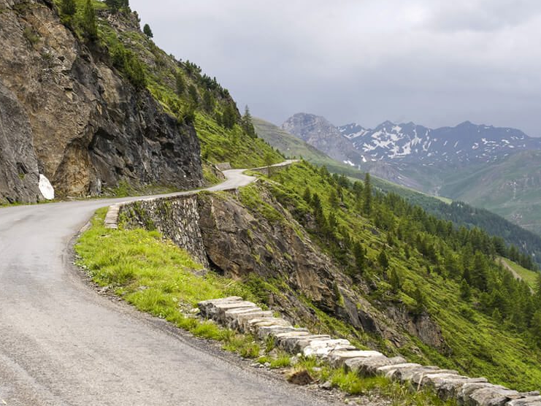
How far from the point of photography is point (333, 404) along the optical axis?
298 inches

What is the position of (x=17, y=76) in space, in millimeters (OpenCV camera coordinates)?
(-24875, -12440, 41529)

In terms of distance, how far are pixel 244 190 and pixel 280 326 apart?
4608 cm

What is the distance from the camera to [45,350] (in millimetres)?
8565

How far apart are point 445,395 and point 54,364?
22.7ft

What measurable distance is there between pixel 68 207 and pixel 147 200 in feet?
20.4

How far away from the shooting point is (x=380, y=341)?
58.3 meters

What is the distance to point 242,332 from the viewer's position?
10.9 metres

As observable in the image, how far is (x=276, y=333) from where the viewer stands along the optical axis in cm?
1032

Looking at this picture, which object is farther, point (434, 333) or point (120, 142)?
point (434, 333)

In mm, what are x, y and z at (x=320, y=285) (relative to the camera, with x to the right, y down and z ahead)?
(5929, 9934, 53923)

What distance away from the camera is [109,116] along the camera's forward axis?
52.3 m

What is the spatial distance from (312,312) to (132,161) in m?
28.5

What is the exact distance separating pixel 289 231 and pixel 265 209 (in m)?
4.20

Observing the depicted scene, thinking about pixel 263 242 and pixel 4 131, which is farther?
pixel 263 242

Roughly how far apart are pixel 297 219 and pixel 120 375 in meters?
62.5

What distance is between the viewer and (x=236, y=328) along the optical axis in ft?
36.5

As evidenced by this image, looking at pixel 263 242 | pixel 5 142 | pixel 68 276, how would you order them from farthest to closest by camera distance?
pixel 263 242 > pixel 5 142 > pixel 68 276

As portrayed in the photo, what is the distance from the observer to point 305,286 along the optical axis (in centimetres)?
5174

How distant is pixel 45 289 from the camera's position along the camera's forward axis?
42.9 ft

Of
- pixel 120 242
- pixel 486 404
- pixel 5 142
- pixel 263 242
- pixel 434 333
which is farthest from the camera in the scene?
pixel 434 333

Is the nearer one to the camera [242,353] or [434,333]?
[242,353]

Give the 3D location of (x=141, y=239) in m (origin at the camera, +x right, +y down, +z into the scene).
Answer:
(-6.14, 1.75, 20.53)
